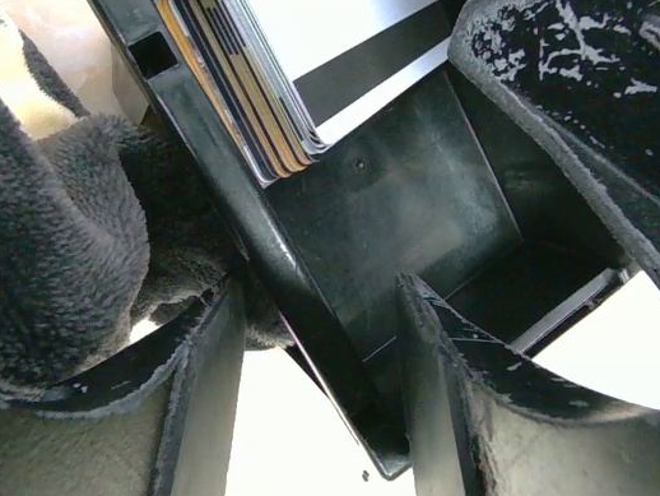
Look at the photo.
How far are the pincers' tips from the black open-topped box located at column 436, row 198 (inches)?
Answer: The fingertips are 3.1 in from the black open-topped box located at column 436, row 198.
